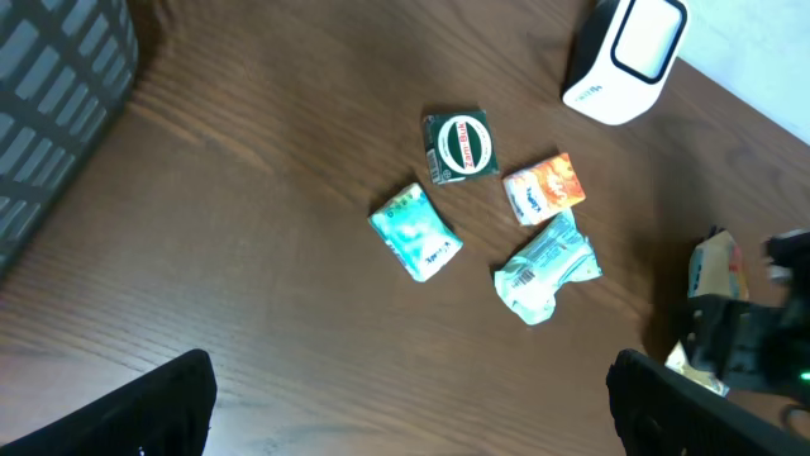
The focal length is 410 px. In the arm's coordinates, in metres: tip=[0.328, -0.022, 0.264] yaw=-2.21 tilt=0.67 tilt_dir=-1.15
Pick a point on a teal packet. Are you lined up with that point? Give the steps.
Teal packet: at (423, 242)
Where the gripper would land if lowered straight down: (290, 303)
Gap right in the image: about 0.106 m
Gap up in the image: about 0.053 m
Image right, in the arm's axes = (cos(yaw), sin(yaw)) = (cos(-2.21), sin(-2.21)) = (-0.597, -0.803)
Image up, in the arm's axes = (-sin(yaw), cos(yaw)) = (0.803, -0.597)
Move = gap right * image right + gap up * image up = 0.106 * (-0.597, -0.803) + 0.053 * (0.803, -0.597) = (-0.021, -0.117) m
New position = tip + move = (0.328, -0.022) + (-0.021, -0.117) = (0.307, -0.139) m
Distance to move = sqrt((-0.021)^2 + (-0.117)^2) = 0.119 m
Lined up (within 0.02 m)? 0.119 >= 0.02, so no
